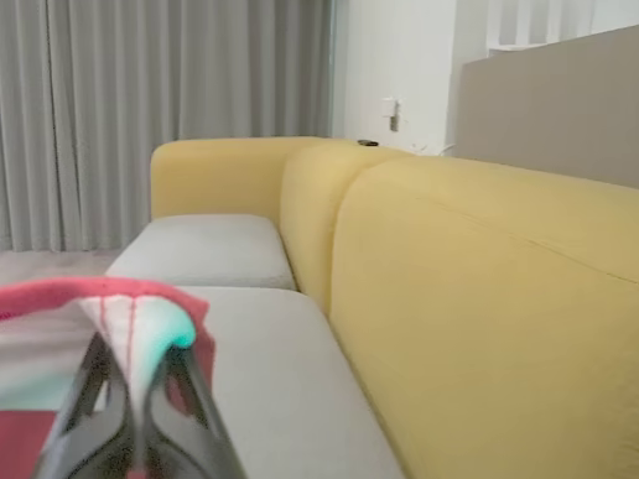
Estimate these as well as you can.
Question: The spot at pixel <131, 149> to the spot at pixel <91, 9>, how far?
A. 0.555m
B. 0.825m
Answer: B.

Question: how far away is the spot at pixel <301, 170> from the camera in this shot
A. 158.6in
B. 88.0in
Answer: B.

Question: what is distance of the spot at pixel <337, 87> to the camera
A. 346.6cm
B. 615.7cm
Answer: A.

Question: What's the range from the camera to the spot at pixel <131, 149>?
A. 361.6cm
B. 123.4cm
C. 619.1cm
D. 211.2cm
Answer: A.

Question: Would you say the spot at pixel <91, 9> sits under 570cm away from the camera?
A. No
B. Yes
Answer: B.

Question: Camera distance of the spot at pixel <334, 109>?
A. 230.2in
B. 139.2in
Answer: B.

